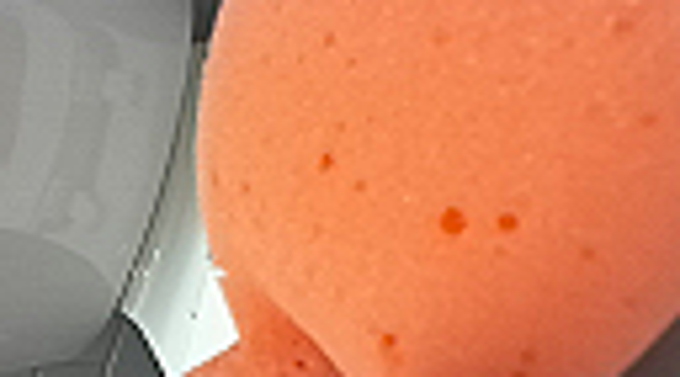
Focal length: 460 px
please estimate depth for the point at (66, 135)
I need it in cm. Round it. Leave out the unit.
28
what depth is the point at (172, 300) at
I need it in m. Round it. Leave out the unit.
0.32
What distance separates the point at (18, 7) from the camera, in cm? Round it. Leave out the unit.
25
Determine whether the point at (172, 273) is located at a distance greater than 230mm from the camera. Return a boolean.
true
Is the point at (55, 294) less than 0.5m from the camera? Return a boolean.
true
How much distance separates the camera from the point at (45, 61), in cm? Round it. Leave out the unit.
27
